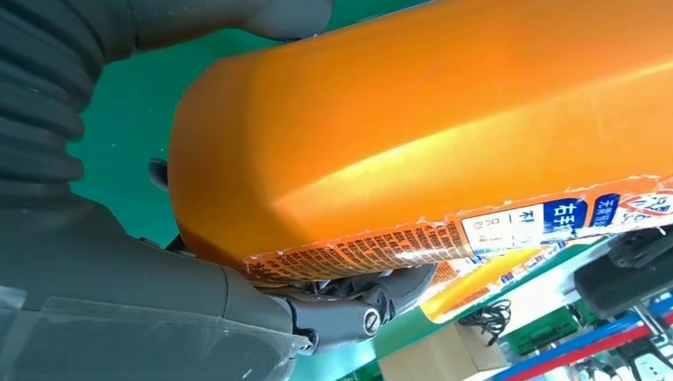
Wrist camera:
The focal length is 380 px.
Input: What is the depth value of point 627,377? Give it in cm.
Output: approx. 276.2 centimetres
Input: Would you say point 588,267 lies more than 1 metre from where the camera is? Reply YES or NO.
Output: NO
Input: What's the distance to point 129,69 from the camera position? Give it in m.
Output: approx. 0.182 metres
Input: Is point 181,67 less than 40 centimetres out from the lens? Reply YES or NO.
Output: YES
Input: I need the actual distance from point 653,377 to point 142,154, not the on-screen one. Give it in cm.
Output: approx. 374.7 centimetres
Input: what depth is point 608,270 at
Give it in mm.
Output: approx. 766 millimetres
